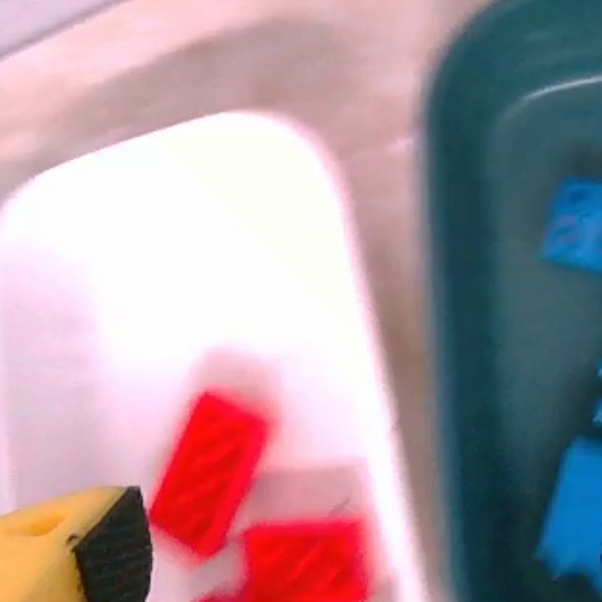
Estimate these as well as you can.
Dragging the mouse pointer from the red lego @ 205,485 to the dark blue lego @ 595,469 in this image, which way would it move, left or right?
right
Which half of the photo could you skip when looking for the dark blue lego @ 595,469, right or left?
left
